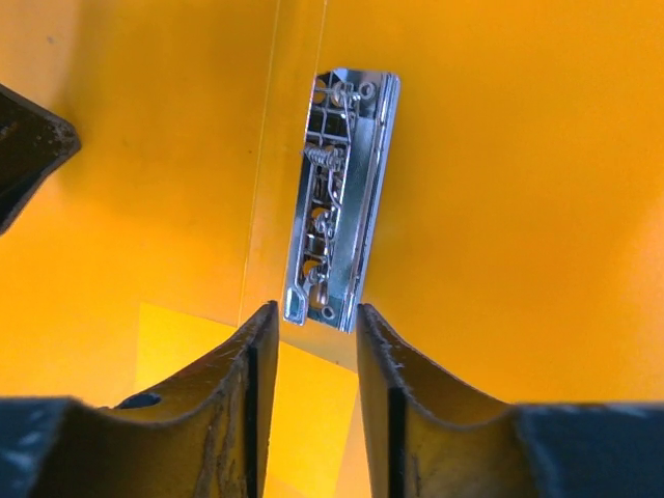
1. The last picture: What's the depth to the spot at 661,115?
15.1 centimeters
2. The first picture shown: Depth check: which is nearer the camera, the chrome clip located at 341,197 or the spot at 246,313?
The chrome clip located at 341,197
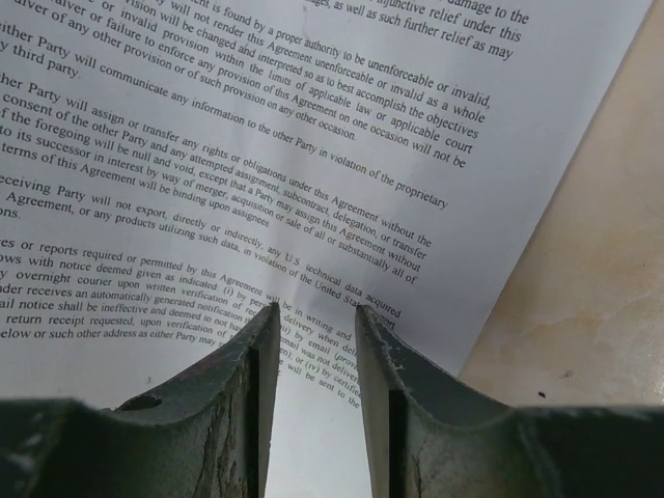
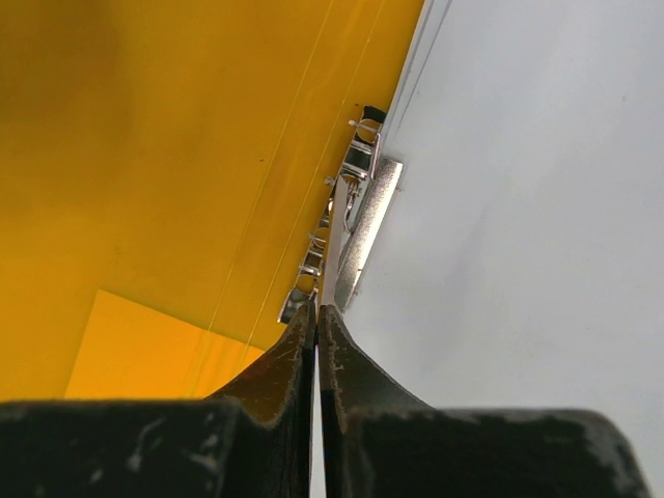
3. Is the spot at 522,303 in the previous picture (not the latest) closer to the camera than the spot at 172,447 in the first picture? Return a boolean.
False
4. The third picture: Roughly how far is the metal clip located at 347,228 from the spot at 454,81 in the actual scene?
7.4 centimeters
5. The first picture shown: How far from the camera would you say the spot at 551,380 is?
17.9 centimeters
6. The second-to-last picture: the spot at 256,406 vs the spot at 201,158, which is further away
The spot at 201,158
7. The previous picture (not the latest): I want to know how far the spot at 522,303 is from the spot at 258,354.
7.3 centimeters
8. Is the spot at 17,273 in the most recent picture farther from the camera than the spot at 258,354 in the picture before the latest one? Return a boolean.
True
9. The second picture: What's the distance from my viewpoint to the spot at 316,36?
13.9 centimeters
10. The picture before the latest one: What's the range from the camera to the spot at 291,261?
15.7 centimeters
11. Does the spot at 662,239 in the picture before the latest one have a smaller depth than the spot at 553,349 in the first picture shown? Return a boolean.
True
